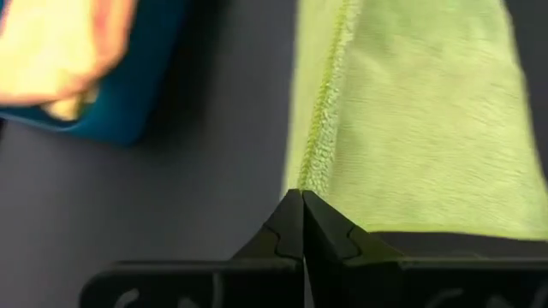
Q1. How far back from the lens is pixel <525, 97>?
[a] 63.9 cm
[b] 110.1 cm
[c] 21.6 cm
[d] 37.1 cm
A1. [c]

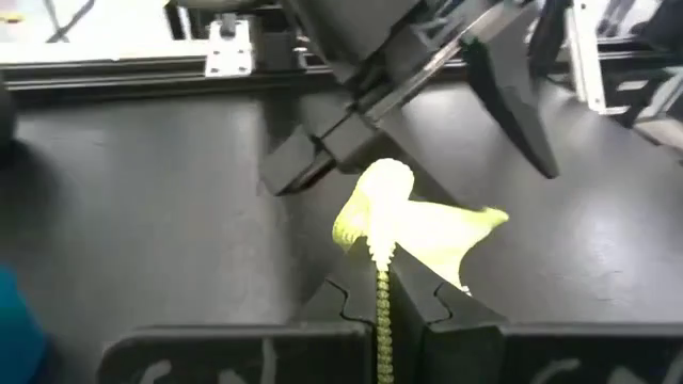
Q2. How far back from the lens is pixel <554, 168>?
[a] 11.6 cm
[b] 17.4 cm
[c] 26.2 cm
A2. [b]

